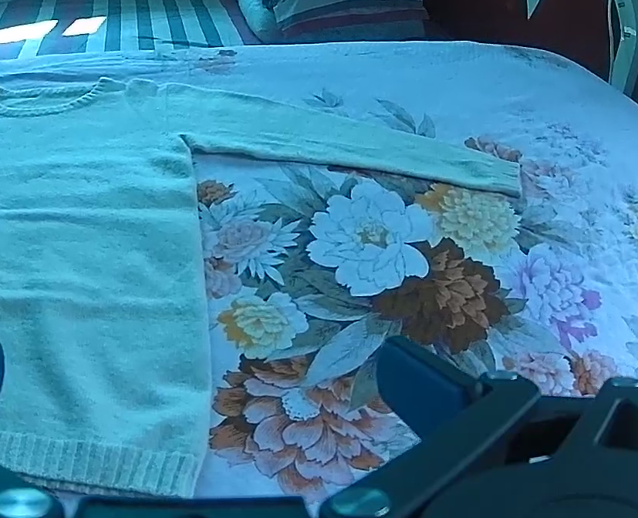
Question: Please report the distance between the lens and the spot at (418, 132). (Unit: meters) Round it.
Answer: Roughly 0.70 m

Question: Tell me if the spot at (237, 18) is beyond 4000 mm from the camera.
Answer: Nope

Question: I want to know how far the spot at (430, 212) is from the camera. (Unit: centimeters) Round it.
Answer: Roughly 58 cm

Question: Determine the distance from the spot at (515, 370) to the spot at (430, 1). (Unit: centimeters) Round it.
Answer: Roughly 177 cm

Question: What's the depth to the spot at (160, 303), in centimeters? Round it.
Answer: Roughly 43 cm

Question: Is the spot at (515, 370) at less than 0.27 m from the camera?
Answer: Nope

